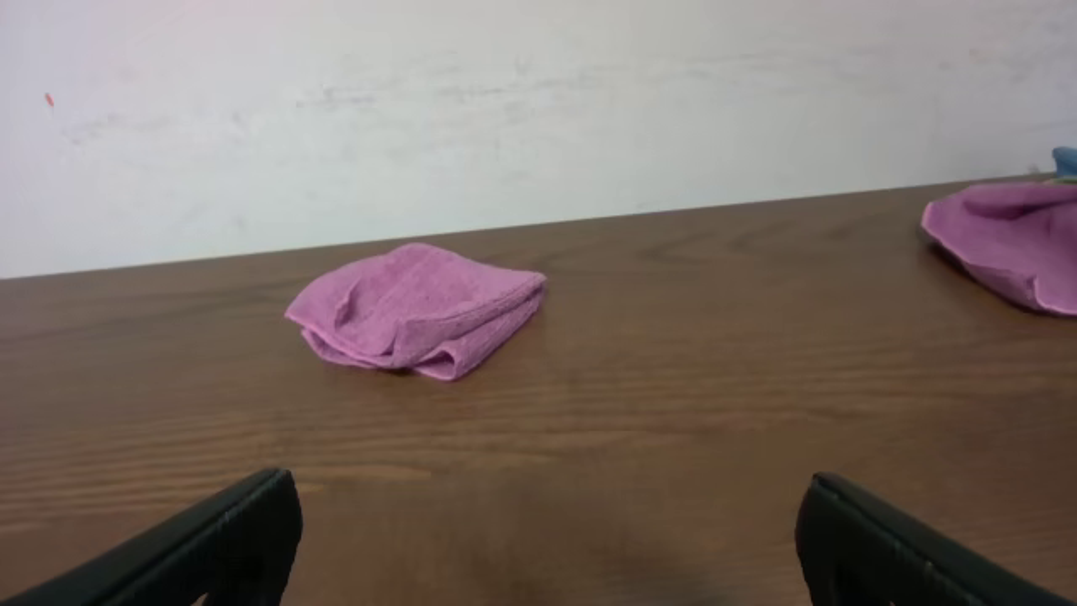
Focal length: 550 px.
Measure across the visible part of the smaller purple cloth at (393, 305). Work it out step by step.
True span ≈ 18.0 cm
Opposite edges: (301, 292), (521, 325)
Span in the image = √((521 − 301)² + (325 − 292)²) = 222 px
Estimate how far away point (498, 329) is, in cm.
42.1
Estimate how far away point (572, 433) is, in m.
0.34
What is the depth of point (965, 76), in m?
0.63
